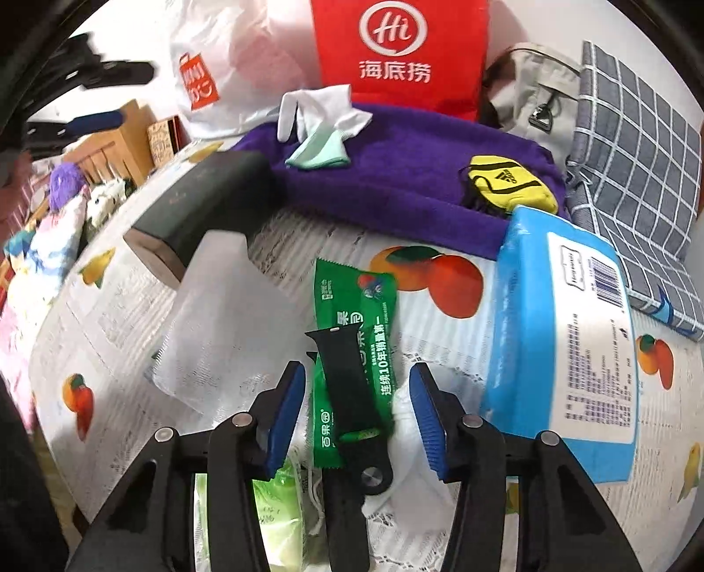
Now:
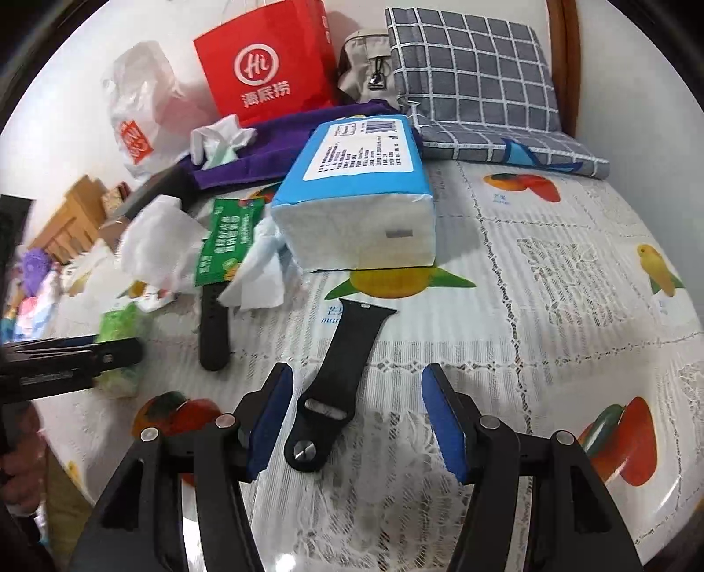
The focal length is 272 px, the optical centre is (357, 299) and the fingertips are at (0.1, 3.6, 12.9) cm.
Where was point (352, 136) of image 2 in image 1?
[585, 297]
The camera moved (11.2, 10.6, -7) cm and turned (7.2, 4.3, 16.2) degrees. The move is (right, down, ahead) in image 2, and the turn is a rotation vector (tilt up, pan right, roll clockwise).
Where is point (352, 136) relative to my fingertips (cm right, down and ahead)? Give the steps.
Same point in image 1: (585, 297)
Lens distortion: too large to triangulate
Depth by eye: about 18.2 cm
Right of the camera: about -0.4 cm
Down from the camera: about -12.5 cm
From the fingertips = (right, down, depth) - fingertips = (-0.4, -12.5, 18.2) - (0.1, 3.6, 12.9) = (-0.5, -16.1, 5.3) cm
Would closing now pinch that exact spot? no
